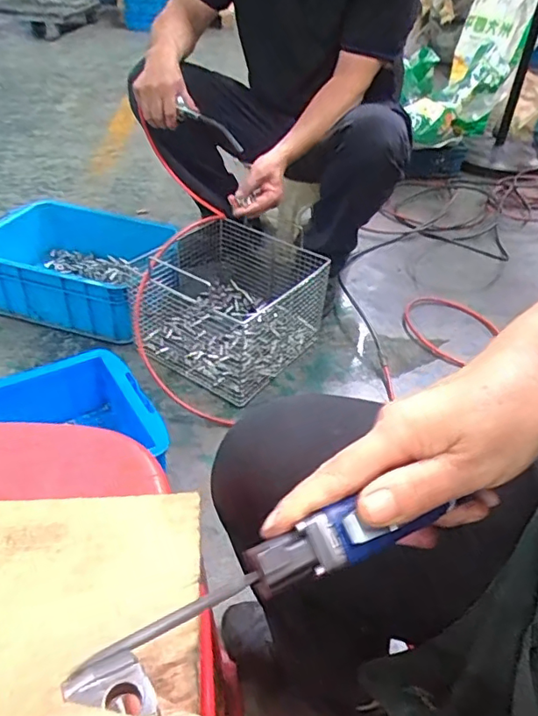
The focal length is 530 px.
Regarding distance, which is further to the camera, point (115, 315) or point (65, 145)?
point (65, 145)

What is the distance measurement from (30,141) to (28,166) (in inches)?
12.22

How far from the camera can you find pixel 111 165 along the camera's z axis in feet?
7.024

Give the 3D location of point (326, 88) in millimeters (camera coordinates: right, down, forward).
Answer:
(115, -539, 1068)

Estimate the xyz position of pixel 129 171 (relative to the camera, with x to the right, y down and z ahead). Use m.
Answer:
(-0.541, -0.722, 2.068)

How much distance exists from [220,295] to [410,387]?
505 millimetres

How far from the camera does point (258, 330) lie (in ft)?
3.960

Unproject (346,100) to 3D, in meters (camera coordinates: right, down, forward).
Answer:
(0.154, -0.511, 1.060)

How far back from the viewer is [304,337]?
1.224 metres

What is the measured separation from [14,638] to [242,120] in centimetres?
113.9

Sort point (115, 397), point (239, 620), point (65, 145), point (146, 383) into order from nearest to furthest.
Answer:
point (239, 620), point (115, 397), point (146, 383), point (65, 145)

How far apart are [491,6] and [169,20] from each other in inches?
76.17

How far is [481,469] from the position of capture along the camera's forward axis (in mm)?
236

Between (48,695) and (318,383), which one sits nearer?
(48,695)

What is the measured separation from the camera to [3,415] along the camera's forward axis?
2.994 ft

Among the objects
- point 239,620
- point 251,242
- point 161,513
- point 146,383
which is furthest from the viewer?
point 251,242

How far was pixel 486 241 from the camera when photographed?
1686 mm

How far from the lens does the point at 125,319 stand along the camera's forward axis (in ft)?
3.818

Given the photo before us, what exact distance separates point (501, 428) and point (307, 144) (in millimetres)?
921

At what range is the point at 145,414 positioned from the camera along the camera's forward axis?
2.751ft

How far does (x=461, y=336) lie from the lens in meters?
1.263

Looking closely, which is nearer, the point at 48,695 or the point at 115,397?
the point at 48,695

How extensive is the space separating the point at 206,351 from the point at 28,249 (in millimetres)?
574
